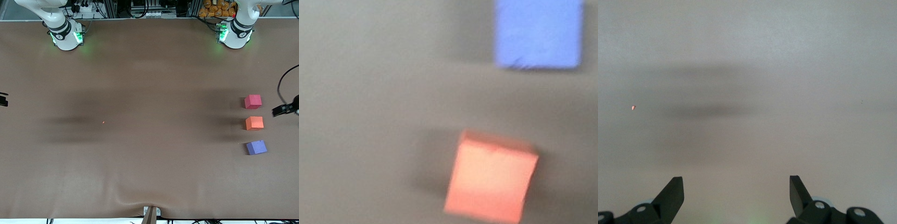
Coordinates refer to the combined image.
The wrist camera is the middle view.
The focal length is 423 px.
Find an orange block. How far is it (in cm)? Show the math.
Pixel: (490, 180)
Endpoints: (452, 170), (529, 186)
Span in pixels = √((529 − 452)² + (186 − 170)²) = 79 px
Actual span ≈ 6.4 cm
Depth = focal length × actual span / span in pixels = 423 × 6.4 / 79 = 34.3 cm
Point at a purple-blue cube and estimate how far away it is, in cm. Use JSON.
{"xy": [539, 27], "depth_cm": 31.6}
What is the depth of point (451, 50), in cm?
38.0
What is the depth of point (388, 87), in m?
0.39
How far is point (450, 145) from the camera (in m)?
0.40
